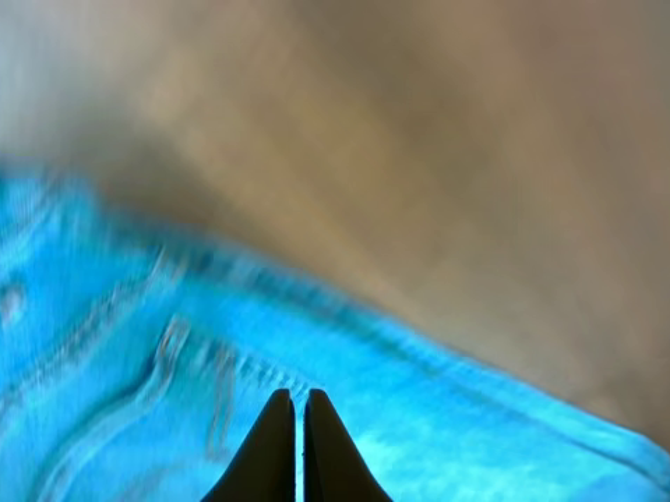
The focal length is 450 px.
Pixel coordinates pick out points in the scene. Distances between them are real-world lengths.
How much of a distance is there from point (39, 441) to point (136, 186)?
0.14 m

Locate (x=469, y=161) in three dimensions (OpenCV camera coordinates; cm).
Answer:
(10.1, -6.8, 35.0)

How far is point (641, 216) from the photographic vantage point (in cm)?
49.4

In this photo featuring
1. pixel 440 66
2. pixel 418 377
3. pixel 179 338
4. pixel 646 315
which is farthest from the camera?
pixel 646 315

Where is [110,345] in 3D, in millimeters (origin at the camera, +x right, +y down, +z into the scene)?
(-120, 51, 234)

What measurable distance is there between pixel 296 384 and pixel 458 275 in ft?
0.51

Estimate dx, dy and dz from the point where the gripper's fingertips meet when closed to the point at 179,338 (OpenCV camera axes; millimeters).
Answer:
(-82, 16, 159)

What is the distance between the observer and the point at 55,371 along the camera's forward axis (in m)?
0.22

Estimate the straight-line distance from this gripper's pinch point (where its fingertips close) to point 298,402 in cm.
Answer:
22.2

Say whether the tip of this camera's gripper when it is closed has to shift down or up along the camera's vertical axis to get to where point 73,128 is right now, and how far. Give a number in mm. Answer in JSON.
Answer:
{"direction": "up", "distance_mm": 93}

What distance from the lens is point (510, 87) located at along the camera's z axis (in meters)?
0.36

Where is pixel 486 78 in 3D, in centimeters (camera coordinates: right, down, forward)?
(11.2, -12.9, 34.5)

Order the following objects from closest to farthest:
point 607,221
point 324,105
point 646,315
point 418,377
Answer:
point 324,105 → point 418,377 → point 607,221 → point 646,315

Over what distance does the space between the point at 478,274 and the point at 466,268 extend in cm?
1.5

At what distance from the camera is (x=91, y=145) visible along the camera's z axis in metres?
0.21

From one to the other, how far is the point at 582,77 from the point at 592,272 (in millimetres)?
187

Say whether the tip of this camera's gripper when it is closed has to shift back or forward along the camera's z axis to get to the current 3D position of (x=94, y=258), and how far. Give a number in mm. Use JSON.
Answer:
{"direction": "forward", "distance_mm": 128}

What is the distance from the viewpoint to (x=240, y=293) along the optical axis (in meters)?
0.27

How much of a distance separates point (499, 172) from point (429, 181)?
0.243 feet

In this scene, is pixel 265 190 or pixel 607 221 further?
pixel 607 221

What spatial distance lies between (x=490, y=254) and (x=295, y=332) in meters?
0.18

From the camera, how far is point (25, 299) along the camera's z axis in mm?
209

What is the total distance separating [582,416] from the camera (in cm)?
50.5

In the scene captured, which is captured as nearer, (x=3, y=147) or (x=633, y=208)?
(x=3, y=147)

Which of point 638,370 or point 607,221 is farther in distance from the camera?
point 638,370

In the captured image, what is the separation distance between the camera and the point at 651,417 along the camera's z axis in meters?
0.59

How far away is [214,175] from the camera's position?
0.25m
